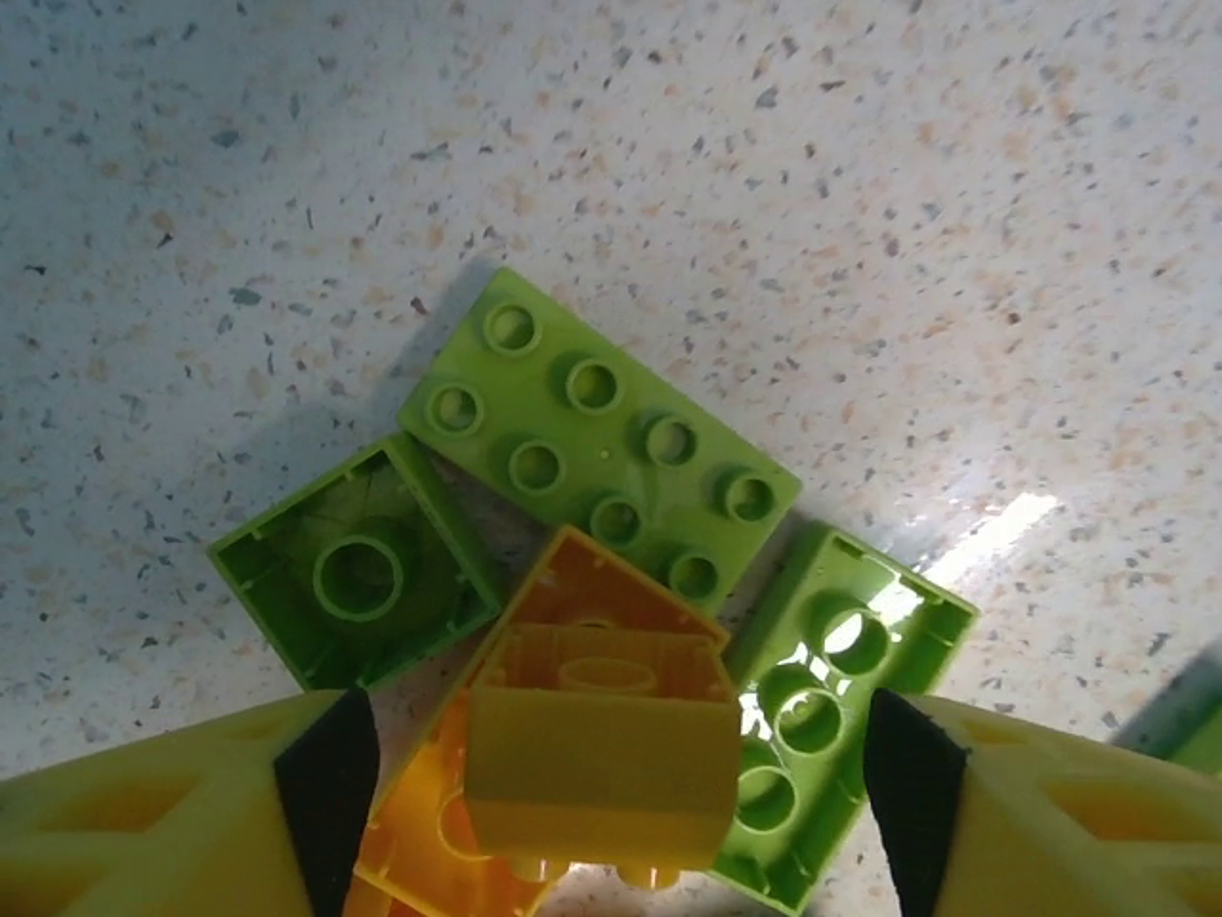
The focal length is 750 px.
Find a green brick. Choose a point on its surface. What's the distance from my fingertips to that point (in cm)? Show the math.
Where the fingertips would meet: pixel (621, 730), depth ≈ 9.3 cm
Green brick: pixel (892, 625), depth ≈ 13.3 cm
Ahead = object depth - fingertip depth = 13.3 - 9.3 = 4.0 cm
Right of the fingertips ≈ 4.9 cm
Down from the fingertips ≈ -0.4 cm
Straight-line distance = √(ahead² + right² + down²) = √(4.0² + 4.9² + (-0.4)²) = 6.3 cm
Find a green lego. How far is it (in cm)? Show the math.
Location: (527, 400)
Edge pixels: (447, 342), (751, 557)
Size in the image = √((751 - 447)² + (557 - 342)²) = 372 px
Real size ≈ 6.2 cm
Distance from the camera = focal length × real size / size in the image = 750 × 6.2 / 372 = 12.5 cm
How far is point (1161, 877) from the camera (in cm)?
5.6
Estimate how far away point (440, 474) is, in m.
0.129
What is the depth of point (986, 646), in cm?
14.4
